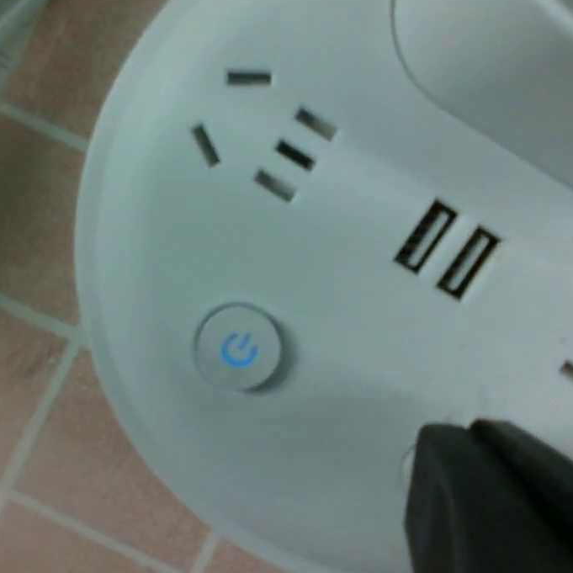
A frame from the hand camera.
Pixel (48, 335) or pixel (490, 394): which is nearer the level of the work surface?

Pixel (48, 335)

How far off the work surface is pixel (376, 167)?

1.2 inches

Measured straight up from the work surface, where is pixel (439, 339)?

1.3 inches

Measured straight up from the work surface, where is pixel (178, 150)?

1.2 inches

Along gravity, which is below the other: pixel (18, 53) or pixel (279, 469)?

Pixel (18, 53)

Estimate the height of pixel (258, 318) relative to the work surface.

1.3 inches

